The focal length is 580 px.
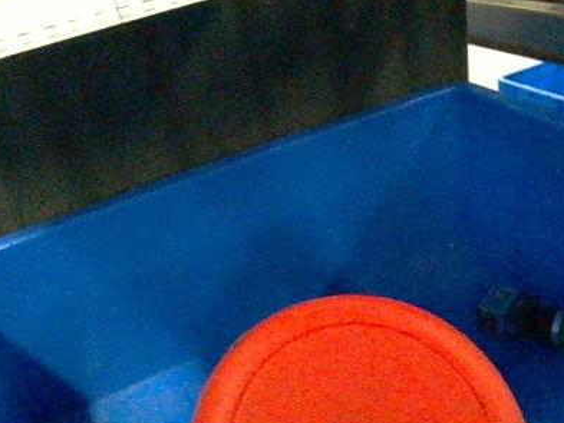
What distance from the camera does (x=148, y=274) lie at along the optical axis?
0.442 metres

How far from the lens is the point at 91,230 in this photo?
41.0 cm

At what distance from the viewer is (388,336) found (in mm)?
70

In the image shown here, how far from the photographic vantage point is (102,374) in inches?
18.19

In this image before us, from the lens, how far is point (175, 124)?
1.401ft

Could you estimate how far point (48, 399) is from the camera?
0.448 meters

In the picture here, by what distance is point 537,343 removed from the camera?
0.450 metres

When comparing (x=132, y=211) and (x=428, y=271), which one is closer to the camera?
(x=132, y=211)

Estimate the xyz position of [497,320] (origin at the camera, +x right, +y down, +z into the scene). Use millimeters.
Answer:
(170, 87, 454)

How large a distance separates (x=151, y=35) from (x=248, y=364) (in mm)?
368

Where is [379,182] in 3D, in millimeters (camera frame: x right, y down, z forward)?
(84, -24, 502)

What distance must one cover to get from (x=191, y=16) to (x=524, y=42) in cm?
39.4

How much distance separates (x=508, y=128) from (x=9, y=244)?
37.6 centimetres

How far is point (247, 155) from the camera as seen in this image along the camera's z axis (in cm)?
44.3

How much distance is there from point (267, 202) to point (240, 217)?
25 mm

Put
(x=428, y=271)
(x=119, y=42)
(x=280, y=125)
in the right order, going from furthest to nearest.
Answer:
1. (x=428, y=271)
2. (x=280, y=125)
3. (x=119, y=42)

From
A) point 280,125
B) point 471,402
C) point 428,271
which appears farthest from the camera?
point 428,271

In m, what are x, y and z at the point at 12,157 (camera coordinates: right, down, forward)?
(-0.178, -0.036, 0.390)

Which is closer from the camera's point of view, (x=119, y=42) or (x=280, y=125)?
(x=119, y=42)

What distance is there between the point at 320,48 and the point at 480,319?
249mm

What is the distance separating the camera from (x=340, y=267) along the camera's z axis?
0.521m

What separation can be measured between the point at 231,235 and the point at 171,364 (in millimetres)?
127

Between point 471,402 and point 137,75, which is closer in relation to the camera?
point 471,402
